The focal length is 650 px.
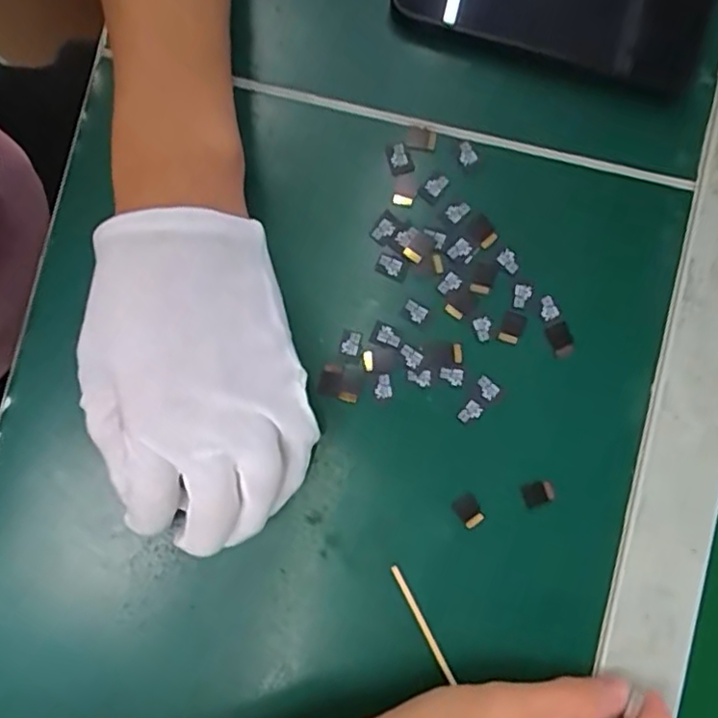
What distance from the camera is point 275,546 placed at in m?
0.31

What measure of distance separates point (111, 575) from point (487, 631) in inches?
7.06

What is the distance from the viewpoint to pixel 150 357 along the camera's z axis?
0.815 ft

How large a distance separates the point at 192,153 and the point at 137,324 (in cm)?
7.5

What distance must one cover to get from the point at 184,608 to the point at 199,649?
2.0 cm

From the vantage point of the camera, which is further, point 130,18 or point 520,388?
point 520,388

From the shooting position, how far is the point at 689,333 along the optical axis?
313 millimetres

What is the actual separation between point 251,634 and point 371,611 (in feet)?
0.19

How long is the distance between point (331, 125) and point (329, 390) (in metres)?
0.13

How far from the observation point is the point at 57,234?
1.068 ft

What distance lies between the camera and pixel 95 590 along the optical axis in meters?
0.31

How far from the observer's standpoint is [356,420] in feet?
1.02

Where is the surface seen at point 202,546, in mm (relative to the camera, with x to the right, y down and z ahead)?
(-68, 81, 283)

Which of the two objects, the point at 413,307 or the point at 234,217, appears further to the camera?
the point at 413,307

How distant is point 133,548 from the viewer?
311mm

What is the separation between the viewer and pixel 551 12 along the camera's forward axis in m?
0.37

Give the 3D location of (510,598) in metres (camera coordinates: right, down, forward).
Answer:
(0.070, 0.111, 0.303)

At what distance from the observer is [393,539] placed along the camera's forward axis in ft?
1.01

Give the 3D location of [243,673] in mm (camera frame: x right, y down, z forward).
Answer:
(-53, 145, 301)

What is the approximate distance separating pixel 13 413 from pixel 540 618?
0.27 meters
